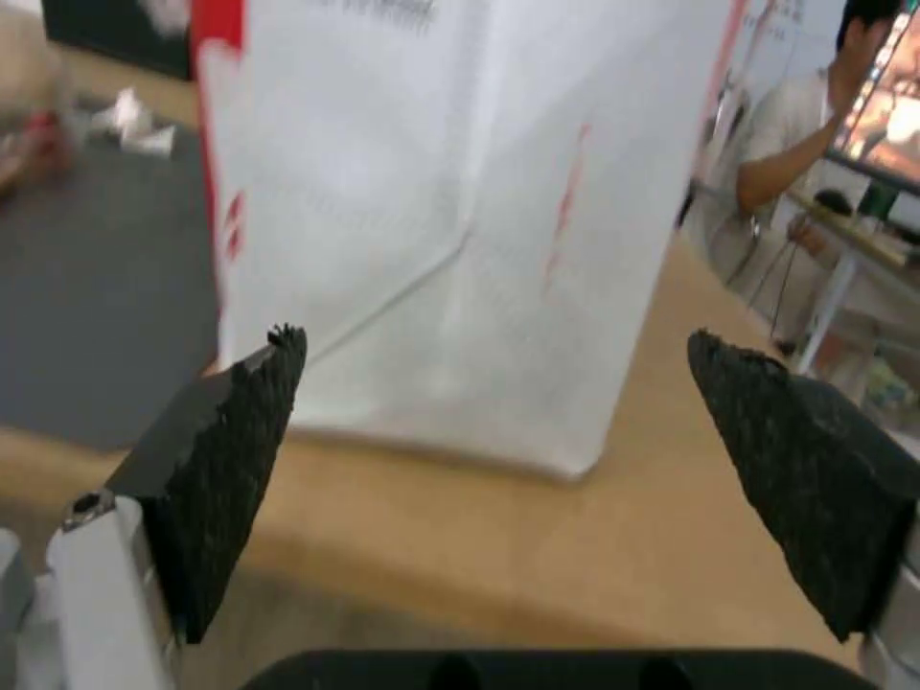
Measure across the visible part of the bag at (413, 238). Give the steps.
True span ≈ 21.1 cm
Edge pixels: (215, 238), (668, 238)
Span in pixels = 668 - 215 = 453 px
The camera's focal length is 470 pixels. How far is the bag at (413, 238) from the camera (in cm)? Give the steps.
Distance from the camera = focal length * true span / span in pixels = 470 * 21.1 / 453 = 21.9 cm
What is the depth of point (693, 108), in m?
0.199
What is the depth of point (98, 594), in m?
0.061
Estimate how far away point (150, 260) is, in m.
0.348
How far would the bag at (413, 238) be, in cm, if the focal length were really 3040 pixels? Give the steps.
Distance from the camera = focal length * true span / span in pixels = 3040 * 21.1 / 453 = 141.6 cm
